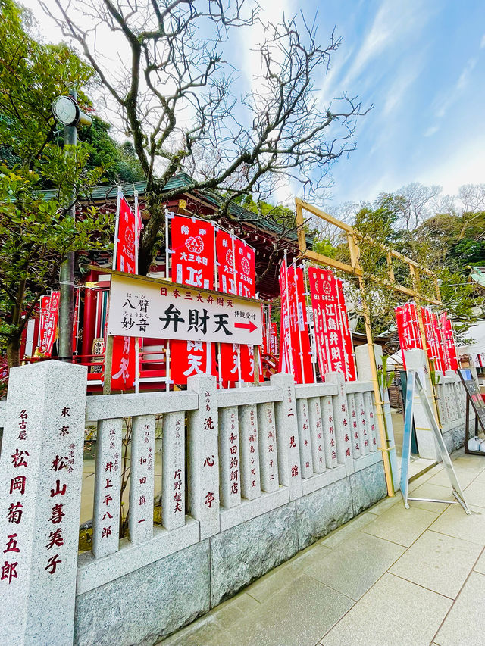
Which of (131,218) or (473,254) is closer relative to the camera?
(131,218)

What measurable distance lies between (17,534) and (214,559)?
134cm

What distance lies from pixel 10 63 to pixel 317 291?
415cm

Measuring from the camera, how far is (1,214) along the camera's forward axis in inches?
105

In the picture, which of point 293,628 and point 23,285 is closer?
point 293,628

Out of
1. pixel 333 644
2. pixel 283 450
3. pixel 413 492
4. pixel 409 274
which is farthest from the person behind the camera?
pixel 409 274

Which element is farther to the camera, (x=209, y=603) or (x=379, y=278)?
(x=379, y=278)

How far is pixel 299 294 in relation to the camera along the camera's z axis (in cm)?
427

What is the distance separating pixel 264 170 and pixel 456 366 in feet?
25.1

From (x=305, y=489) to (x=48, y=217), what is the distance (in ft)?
11.3

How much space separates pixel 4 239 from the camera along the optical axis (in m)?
2.91

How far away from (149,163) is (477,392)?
7969 mm

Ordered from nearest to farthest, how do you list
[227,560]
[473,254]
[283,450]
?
1. [227,560]
2. [283,450]
3. [473,254]

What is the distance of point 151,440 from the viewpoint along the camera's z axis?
2.00 metres

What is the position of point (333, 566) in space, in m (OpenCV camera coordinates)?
(0.81, 2.18, 2.50)

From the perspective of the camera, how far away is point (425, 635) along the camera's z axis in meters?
1.80

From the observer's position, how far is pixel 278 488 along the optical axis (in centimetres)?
264

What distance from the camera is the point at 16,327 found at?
9.08 ft

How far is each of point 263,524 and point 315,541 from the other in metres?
0.89

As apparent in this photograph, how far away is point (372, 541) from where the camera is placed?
2.88 metres

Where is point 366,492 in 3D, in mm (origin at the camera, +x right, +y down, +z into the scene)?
(1601, 2194, 3607)

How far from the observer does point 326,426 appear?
3307 mm

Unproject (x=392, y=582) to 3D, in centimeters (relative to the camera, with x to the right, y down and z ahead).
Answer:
(123, 213, 229)
